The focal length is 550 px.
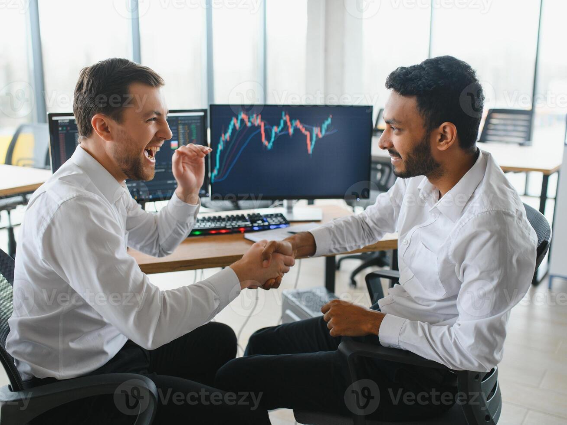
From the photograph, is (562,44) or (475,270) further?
(562,44)

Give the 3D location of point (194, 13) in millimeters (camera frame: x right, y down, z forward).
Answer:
(-1041, -2332, 6375)

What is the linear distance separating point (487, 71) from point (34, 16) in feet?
15.7

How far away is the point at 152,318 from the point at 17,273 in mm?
362

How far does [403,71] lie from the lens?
4.84 feet

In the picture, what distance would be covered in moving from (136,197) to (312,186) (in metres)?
0.72

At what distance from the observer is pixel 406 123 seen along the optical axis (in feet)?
4.87

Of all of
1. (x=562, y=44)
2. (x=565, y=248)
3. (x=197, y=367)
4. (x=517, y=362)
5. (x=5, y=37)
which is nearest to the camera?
(x=197, y=367)

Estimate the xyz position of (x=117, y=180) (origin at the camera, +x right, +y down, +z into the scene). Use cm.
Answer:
(-45, -9, 148)

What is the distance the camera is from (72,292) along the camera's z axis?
127 cm

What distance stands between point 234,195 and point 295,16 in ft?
18.1

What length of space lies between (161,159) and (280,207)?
634mm

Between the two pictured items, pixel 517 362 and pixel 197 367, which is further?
pixel 517 362

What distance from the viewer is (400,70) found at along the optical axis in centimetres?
149

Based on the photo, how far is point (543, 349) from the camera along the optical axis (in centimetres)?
274

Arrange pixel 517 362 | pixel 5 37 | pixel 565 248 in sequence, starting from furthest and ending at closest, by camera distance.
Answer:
pixel 5 37
pixel 565 248
pixel 517 362

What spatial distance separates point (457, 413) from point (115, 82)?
1.18 meters

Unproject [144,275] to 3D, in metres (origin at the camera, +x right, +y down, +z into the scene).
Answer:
(-0.33, 0.15, 1.28)

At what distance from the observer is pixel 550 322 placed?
120 inches

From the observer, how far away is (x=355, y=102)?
23.6ft

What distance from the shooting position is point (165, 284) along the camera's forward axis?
3644 mm

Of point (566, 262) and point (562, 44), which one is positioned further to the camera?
point (562, 44)

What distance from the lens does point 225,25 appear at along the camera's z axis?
22.0ft
